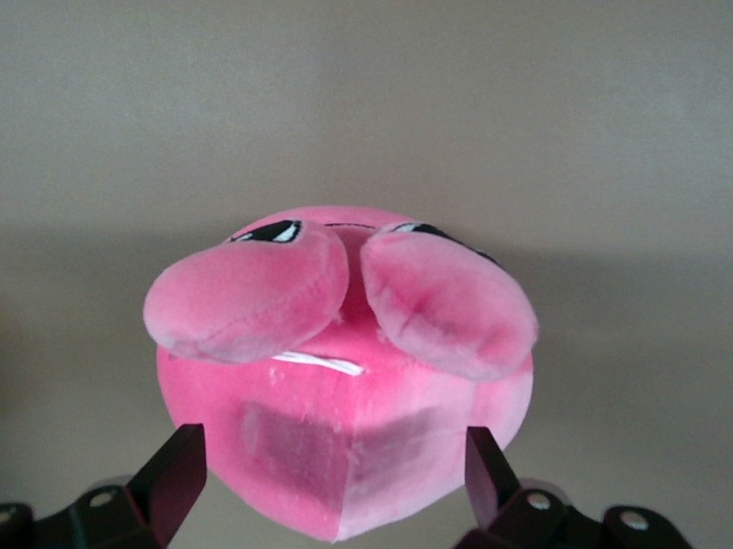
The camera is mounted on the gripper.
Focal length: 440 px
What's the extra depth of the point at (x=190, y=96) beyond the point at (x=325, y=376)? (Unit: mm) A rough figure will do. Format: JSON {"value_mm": 109}
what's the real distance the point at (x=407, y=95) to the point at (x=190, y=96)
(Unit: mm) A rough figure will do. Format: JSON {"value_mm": 130}
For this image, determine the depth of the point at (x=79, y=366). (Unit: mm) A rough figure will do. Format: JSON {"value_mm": 308}
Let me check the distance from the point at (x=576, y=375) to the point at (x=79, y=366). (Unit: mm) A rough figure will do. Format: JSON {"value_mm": 341}
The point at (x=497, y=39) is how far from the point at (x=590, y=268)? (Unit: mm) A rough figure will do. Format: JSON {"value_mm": 147}
